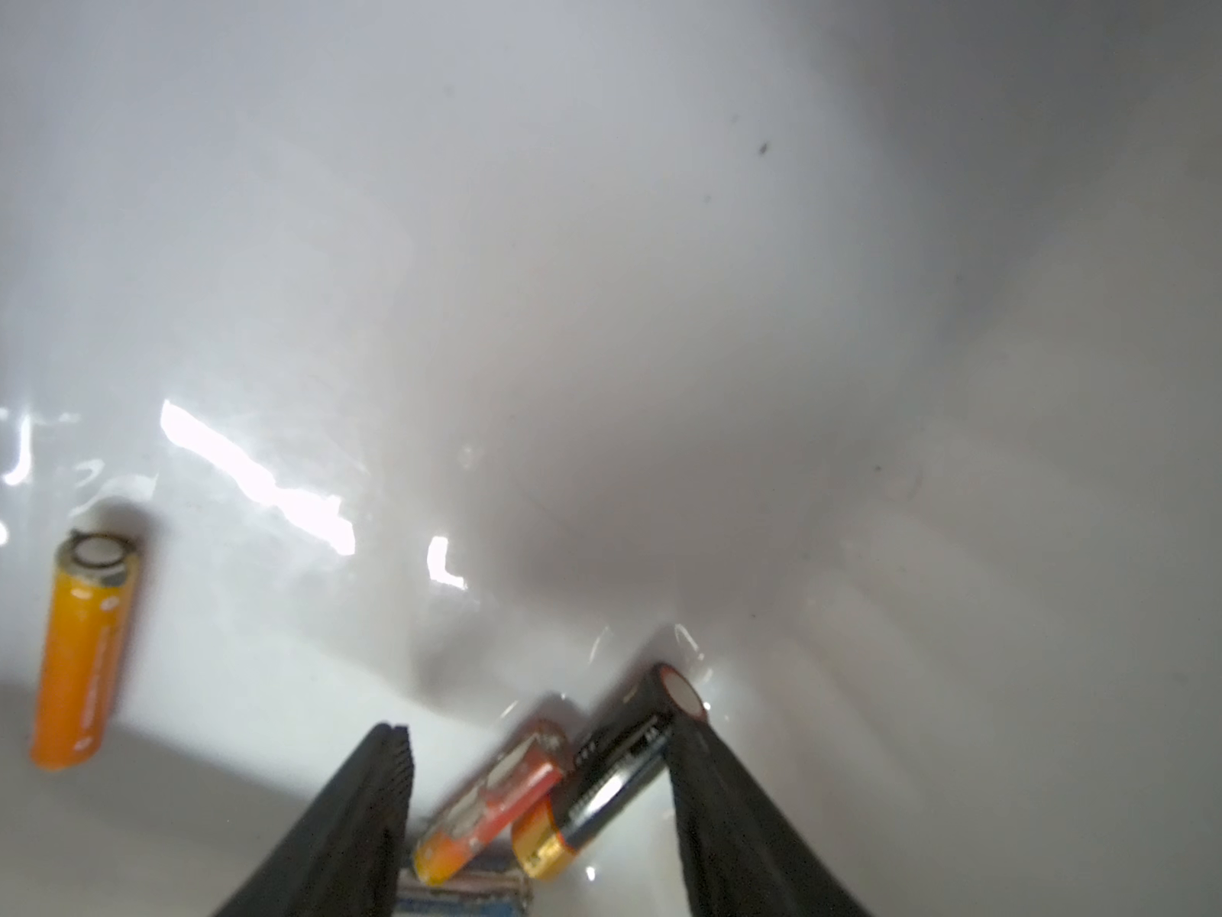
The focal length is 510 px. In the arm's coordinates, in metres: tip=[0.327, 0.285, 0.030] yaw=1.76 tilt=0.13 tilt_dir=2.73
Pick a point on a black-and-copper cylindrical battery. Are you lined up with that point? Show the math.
Black-and-copper cylindrical battery: at (622, 753)
Going straight down, the gripper lands at: (542, 699)
Error right in the picture: about 0.016 m
Error up in the picture: about -0.010 m
Picture right, in the arm's axes = (cos(yaw), sin(yaw)) = (cos(1.76), sin(1.76)) = (-0.188, 0.982)
Picture up, in the arm's axes = (-sin(yaw), cos(yaw)) = (-0.982, -0.188)
Move = error right * picture right + error up * picture up = 0.016 * (-0.188, 0.982) + (-0.010) * (-0.982, -0.188) = (0.007, 0.018) m
Goal = tip + move = (0.327, 0.285) + (0.007, 0.018) = (0.334, 0.303) m
Distance to move = sqrt(0.007^2 + 0.018^2) = 0.019 m
Lined up (within 0.02 m)? 0.019 < 0.02, so yes
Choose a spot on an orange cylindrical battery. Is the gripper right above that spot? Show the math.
Orange cylindrical battery: at (97, 562)
Going straight down, the gripper lands at: (542, 699)
Error right in the picture: about -0.074 m
Error up in the picture: about 0.035 m
Picture right, in the arm's axes = (cos(yaw), sin(yaw)) = (cos(1.76), sin(1.76)) = (-0.188, 0.982)
Picture up, in the arm's axes = (-sin(yaw), cos(yaw)) = (-0.982, -0.188)
Move = error right * picture right + error up * picture up = -0.074 * (-0.188, 0.982) + 0.035 * (-0.982, -0.188) = (-0.020, -0.079) m
Goal = tip + move = (0.327, 0.285) + (-0.020, -0.079) = (0.307, 0.206) m
Distance to move = sqrt((-0.020)^2 + (-0.079)^2) = 0.081 m
Lined up (within 0.02 m)? 0.081 >= 0.02, so no
